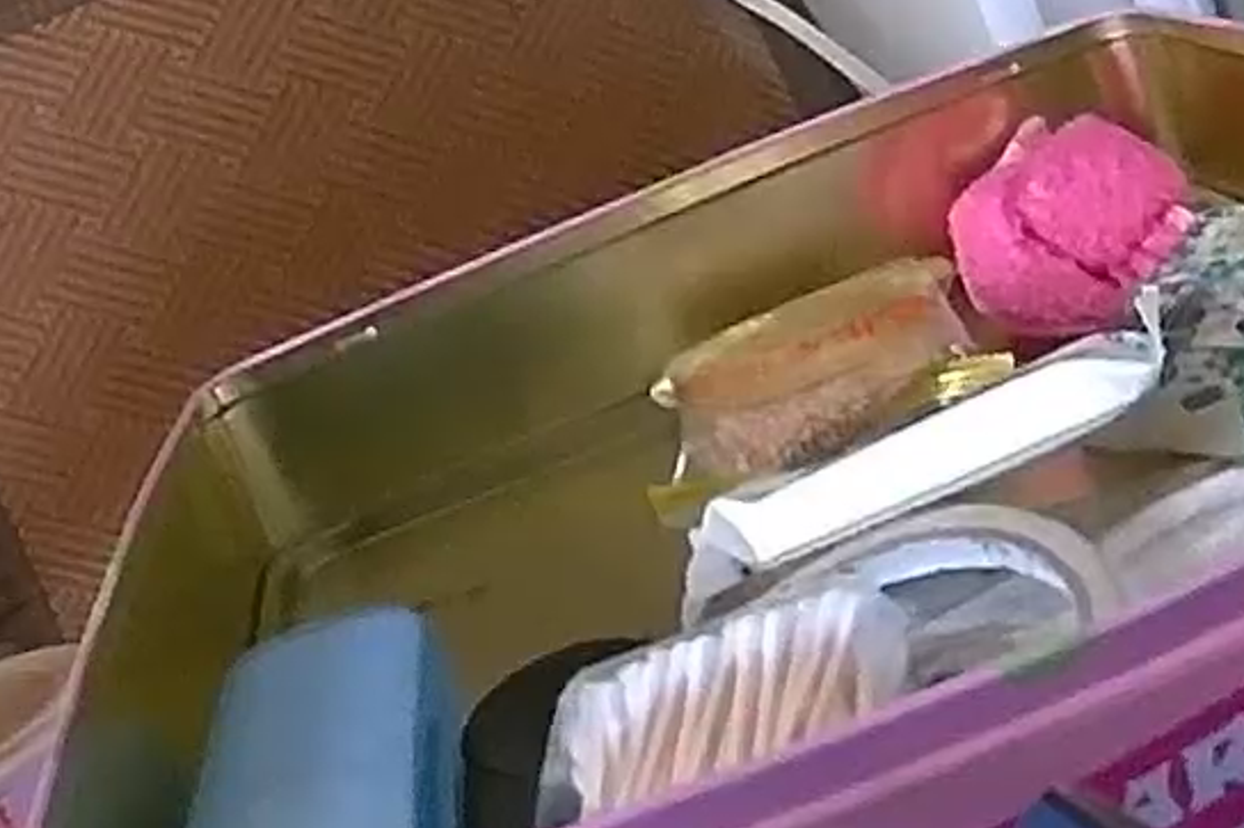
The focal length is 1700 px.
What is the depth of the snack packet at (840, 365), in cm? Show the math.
Actual size ≈ 8.2 cm
Edges: (680, 436), (970, 308)
Apparent size = √((970 - 680)² + (436 - 308)²) = 317 px
Depth = focal length · actual size / apparent size = 1700 · 8.2 / 317 = 44.0 cm
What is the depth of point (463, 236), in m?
0.61
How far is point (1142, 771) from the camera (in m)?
0.20
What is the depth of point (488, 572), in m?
0.47
